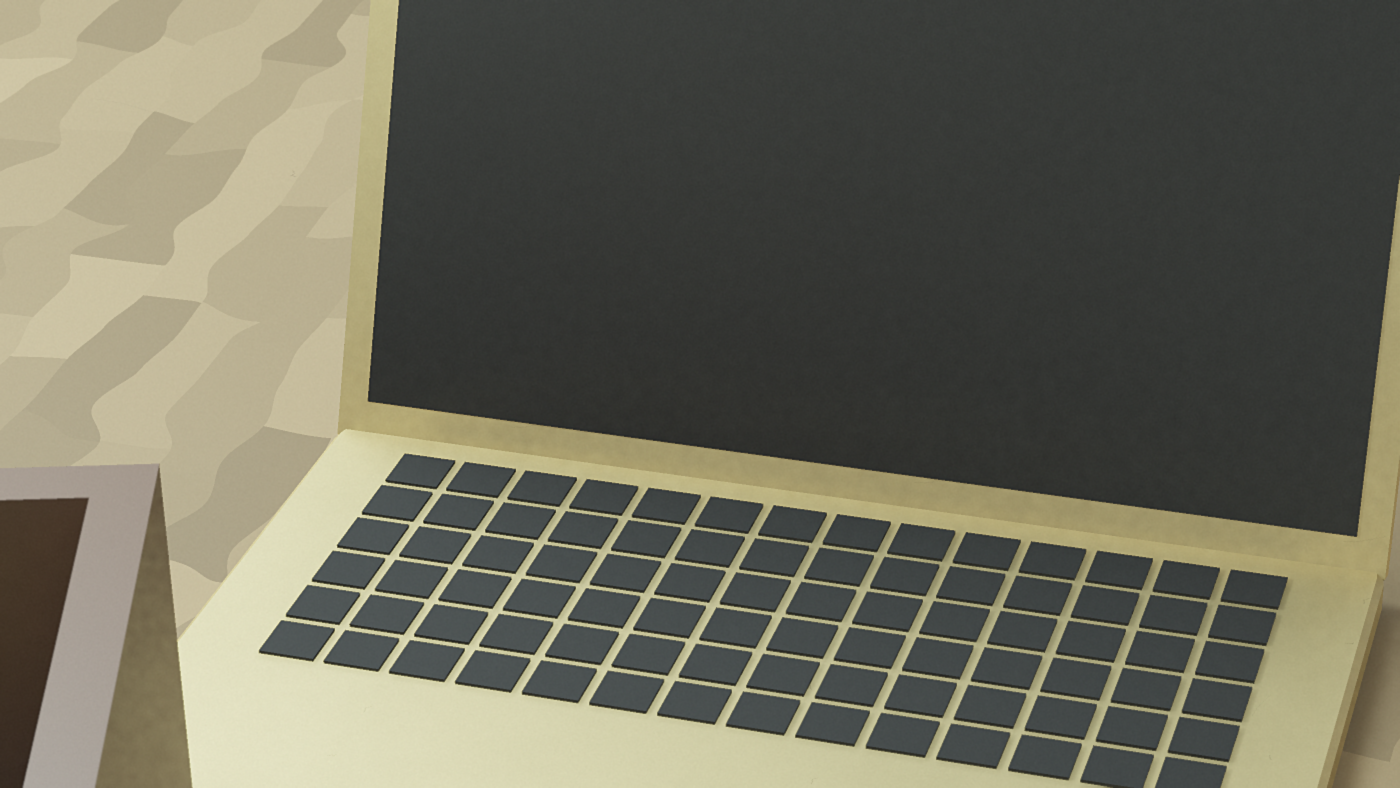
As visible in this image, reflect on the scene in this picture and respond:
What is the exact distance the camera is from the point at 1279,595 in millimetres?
1045

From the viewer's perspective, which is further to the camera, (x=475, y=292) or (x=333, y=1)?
(x=333, y=1)

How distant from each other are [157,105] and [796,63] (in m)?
0.365

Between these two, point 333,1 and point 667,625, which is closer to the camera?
point 667,625

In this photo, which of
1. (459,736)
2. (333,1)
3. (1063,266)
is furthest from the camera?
(333,1)

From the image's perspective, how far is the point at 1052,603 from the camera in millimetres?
1044

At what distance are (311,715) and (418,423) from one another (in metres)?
0.150

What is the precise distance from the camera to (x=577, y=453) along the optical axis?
1119 mm

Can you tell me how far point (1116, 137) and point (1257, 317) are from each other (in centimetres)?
6.4

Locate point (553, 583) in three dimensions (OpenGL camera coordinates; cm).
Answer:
(-4.1, -5.3, -105.8)

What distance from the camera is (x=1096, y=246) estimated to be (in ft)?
3.503

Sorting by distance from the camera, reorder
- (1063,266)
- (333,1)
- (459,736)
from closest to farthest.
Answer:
(459,736)
(1063,266)
(333,1)

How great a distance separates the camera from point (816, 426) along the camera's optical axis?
1097 mm

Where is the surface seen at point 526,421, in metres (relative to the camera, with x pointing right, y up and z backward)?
(-0.051, -0.008, -1.122)

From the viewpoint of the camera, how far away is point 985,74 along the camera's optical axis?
1.071 metres

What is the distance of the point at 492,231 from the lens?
44.01 inches

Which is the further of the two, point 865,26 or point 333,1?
point 333,1

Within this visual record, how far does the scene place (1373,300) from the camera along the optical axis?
1048 mm

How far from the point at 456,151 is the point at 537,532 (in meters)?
0.120

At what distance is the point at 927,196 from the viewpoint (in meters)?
1.080

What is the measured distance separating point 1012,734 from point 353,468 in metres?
0.234

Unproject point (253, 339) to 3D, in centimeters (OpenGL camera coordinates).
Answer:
(-14.3, 1.8, -121.5)

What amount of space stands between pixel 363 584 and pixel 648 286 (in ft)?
0.410
